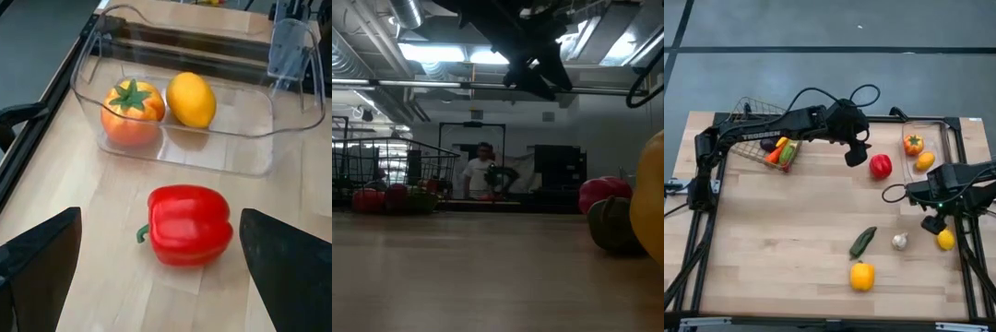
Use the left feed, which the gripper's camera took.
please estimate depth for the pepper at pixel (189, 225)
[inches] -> about 10 in
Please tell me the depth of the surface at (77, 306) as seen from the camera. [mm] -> about 288 mm
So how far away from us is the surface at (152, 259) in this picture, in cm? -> about 32 cm
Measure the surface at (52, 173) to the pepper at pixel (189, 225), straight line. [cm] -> about 20 cm
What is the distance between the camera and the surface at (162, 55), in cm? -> about 46 cm
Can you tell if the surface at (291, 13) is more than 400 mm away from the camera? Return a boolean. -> true
